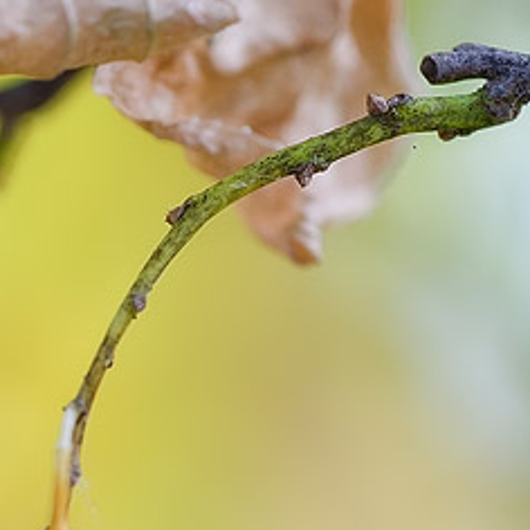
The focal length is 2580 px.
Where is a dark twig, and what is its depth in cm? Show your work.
Location: (304, 169)
Edges: (48, 528), (488, 46)
Size in the image = √((488 - 48)² + (528 - 46)²) = 653 px
Actual size ≈ 2.6 cm
Depth = focal length × actual size / size in the image = 2580 × 2.6 / 653 = 10.3 cm
